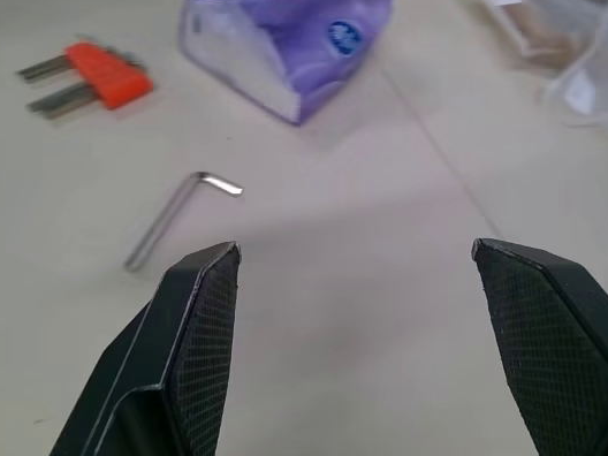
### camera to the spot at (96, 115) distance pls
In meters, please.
0.248 m

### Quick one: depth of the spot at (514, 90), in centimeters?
40.2 cm

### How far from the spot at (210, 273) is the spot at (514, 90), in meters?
0.403 m

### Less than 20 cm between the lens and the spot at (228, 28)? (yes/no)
no

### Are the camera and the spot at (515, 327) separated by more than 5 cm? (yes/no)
yes

